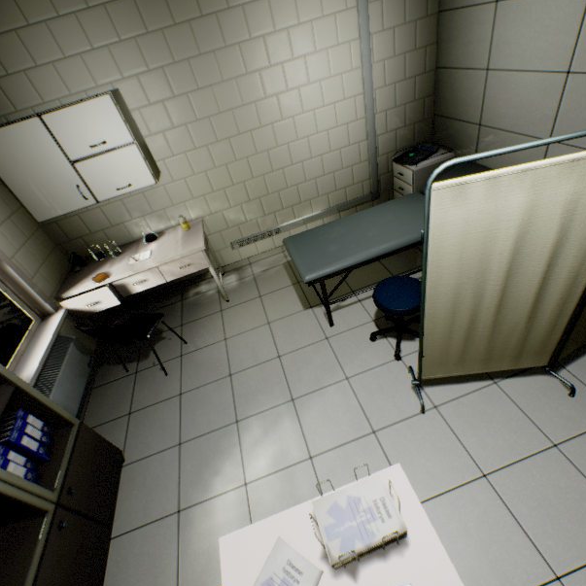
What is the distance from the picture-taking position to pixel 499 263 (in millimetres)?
1627

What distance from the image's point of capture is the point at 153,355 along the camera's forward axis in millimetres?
3473

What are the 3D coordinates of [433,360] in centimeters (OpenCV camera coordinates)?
(100, 47, 219)

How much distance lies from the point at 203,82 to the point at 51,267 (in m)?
2.53

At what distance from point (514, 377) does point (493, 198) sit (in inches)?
63.8

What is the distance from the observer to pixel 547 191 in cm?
139

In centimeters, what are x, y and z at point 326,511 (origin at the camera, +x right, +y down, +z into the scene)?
(12, 82, 117)

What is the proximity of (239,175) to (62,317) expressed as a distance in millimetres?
2409

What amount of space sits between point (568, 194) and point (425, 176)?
7.85ft

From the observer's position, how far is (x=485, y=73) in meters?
2.99

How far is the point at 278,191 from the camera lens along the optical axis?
155 inches

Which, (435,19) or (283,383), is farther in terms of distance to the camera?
(435,19)

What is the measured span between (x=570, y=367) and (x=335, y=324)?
187 cm

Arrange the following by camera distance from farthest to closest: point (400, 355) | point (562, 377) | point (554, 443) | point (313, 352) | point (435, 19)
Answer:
point (435, 19) → point (313, 352) → point (400, 355) → point (562, 377) → point (554, 443)

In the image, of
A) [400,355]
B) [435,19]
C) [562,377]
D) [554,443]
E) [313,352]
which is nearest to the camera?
[554,443]

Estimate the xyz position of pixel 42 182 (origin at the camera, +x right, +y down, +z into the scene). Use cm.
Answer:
(-229, -101, 286)

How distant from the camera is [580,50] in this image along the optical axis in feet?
7.23

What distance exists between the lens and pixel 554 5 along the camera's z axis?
226cm

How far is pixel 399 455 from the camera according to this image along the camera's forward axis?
2.14 metres

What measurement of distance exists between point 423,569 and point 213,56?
12.9 feet

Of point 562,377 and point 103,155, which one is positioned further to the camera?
point 103,155

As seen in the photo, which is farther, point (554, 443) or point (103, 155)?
point (103, 155)

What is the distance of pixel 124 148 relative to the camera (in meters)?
2.87
